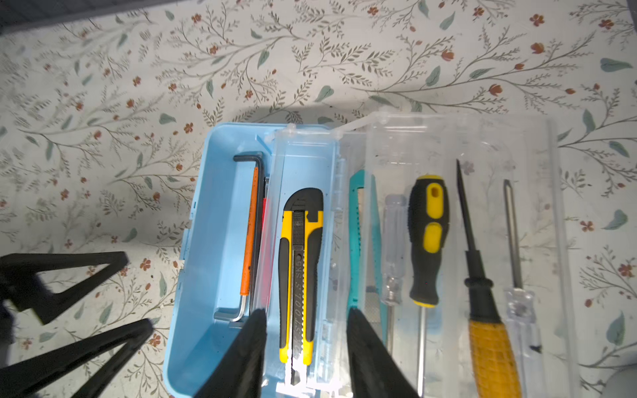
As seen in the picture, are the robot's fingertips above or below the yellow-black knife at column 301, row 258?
Below
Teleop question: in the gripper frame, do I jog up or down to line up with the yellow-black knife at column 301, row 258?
down
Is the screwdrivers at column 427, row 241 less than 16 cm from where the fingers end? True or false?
True
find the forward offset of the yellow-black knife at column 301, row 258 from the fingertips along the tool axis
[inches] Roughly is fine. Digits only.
4
